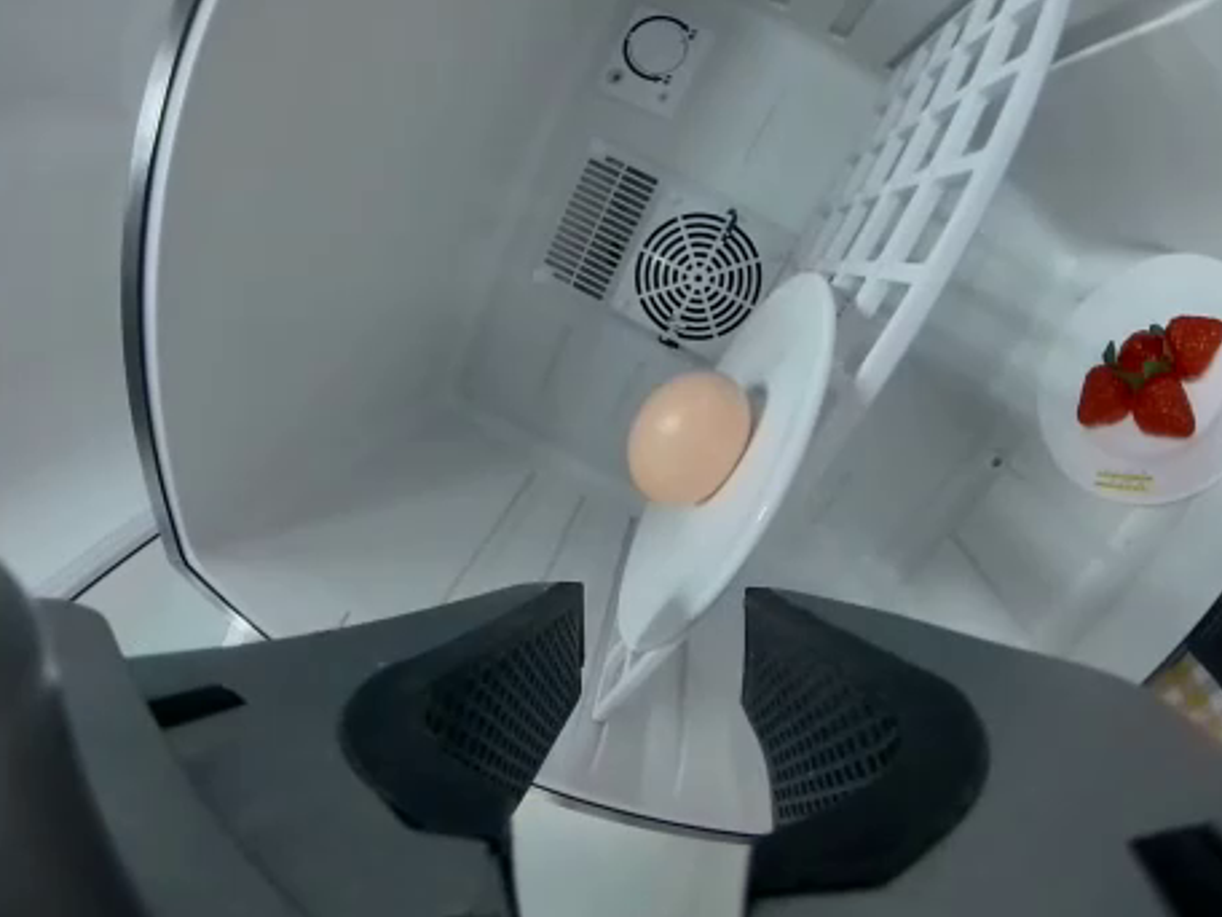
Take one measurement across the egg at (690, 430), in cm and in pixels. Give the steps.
Real span ≈ 4.4 cm
Edge pixels: (690, 374), (690, 502)
Span in the image = 502 - 374 = 128 px
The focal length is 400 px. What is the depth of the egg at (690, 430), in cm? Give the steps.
Depth = focal length × real span / span in the image = 400 × 4.4 / 128 = 13.8 cm
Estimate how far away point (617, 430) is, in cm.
29.5
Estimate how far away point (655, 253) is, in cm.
24.7
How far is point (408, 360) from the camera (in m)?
0.21
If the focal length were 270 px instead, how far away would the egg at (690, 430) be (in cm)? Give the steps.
Depth = focal length × real span / span in the image = 270 × 4.4 / 128 = 9.3 cm
